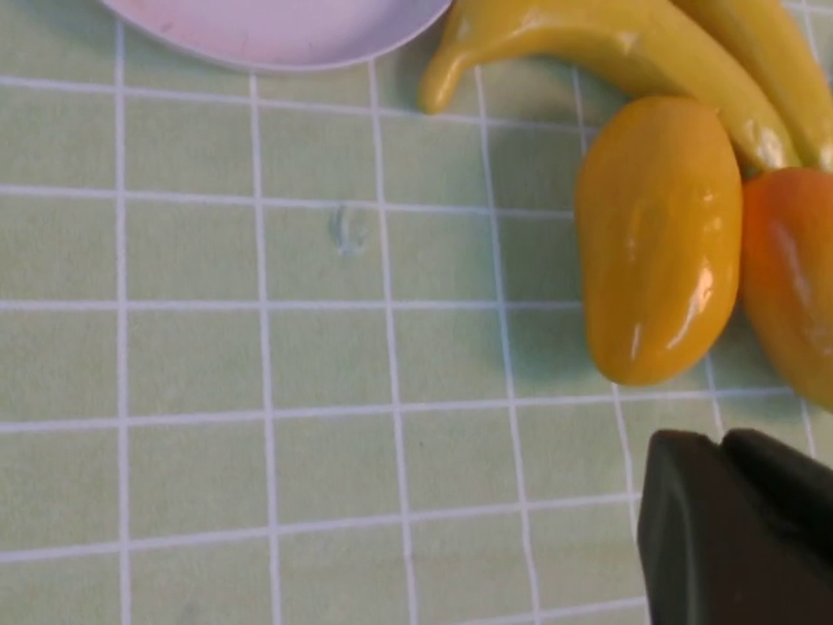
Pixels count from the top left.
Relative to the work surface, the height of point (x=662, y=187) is 5.0 cm.
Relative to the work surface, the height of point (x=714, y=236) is 5.3 cm.
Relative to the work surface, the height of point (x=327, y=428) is 0.0 cm.
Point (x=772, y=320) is 2.6 cm above the work surface.
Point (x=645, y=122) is 4.0 cm above the work surface.
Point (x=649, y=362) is 3.7 cm above the work surface.
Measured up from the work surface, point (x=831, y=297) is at 4.7 cm.
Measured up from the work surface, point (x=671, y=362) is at 3.9 cm.
